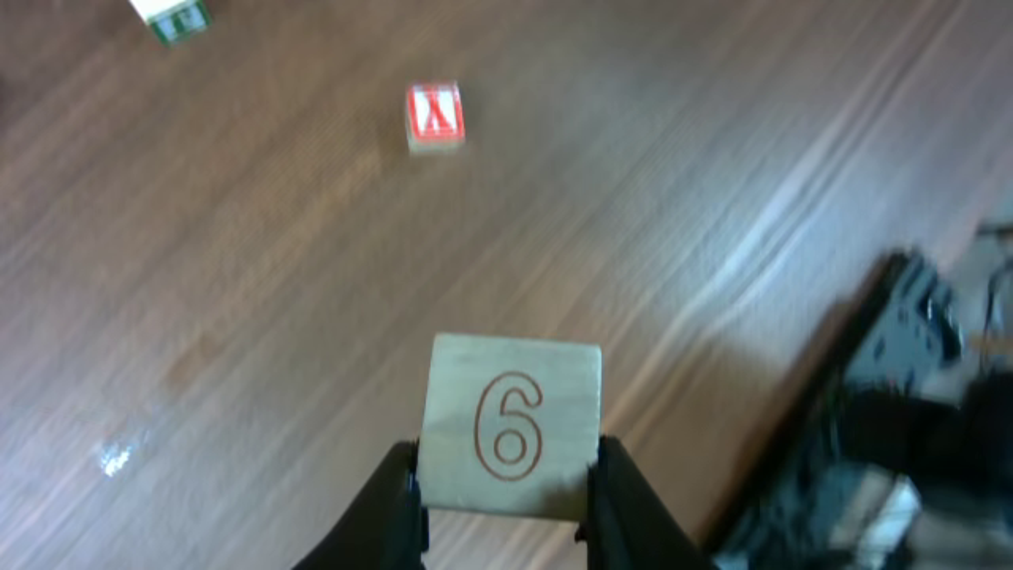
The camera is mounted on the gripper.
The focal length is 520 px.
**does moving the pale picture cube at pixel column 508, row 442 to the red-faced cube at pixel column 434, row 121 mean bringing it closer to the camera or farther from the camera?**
farther

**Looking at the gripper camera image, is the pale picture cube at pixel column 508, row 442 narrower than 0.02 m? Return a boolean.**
false

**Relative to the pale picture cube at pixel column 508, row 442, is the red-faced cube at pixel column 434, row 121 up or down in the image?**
up

